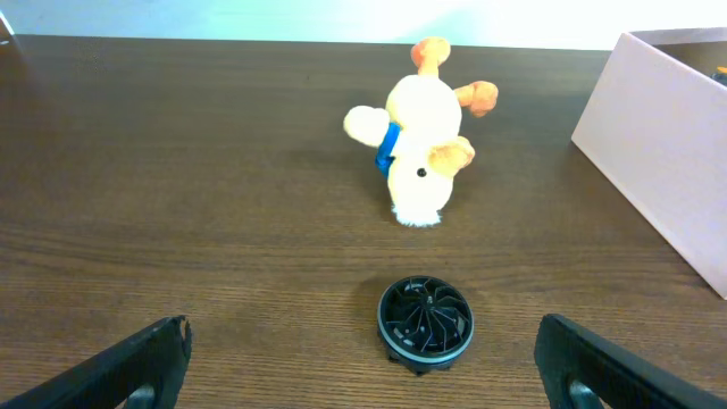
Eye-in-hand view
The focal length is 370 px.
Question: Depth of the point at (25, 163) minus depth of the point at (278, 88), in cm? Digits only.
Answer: -11.0

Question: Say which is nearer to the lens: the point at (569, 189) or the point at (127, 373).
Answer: point at (127, 373)

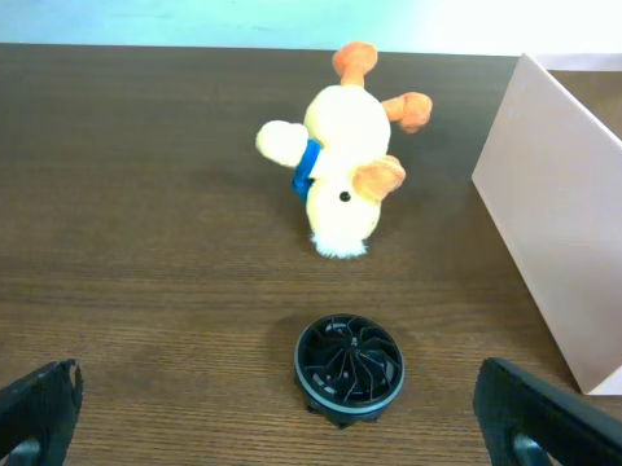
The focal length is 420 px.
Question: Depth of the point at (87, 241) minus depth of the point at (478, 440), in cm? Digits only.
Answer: 7.5

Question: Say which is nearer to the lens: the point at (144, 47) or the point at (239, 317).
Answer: point at (239, 317)

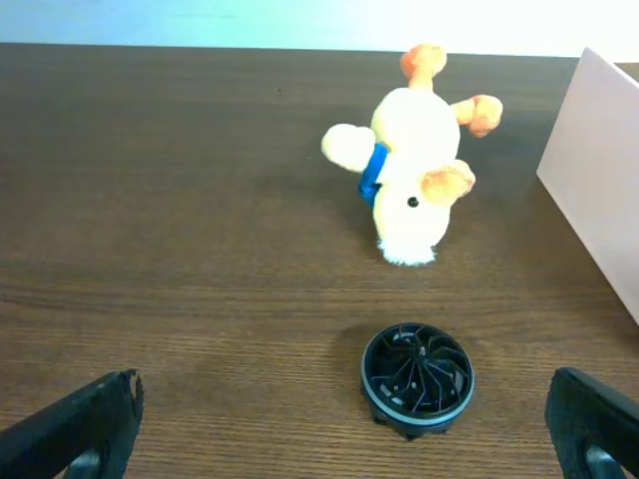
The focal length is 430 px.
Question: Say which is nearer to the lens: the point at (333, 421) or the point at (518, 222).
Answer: point at (333, 421)

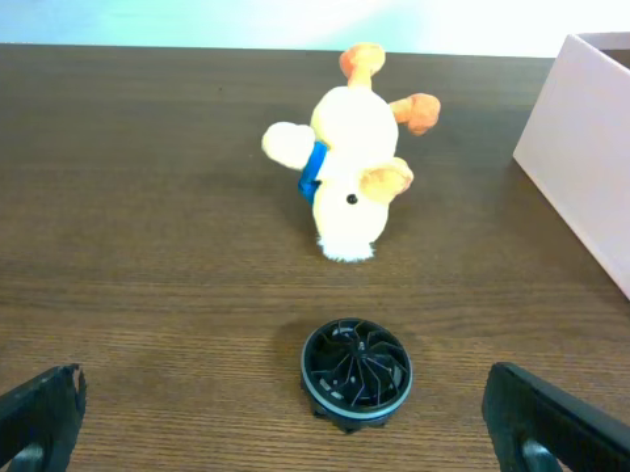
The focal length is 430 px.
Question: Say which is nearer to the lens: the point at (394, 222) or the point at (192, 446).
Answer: point at (192, 446)

